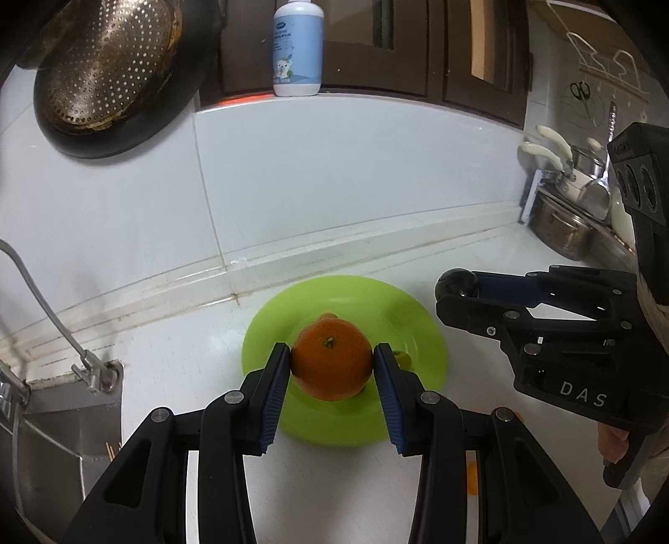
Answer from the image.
how far away is the dark round fruit at (456, 283) from the camera in this shot
Reply in plain English.
Answer: Somewhere near 5.5in.
From this vantage point, how far off is the green plate at (422, 335)? Reply in plain English.
Answer: The depth is 10.9in.
Q: distance between the spot at pixel (318, 314) and the green plate at (422, 335)? Reply in plain English.
Answer: approx 5.1in
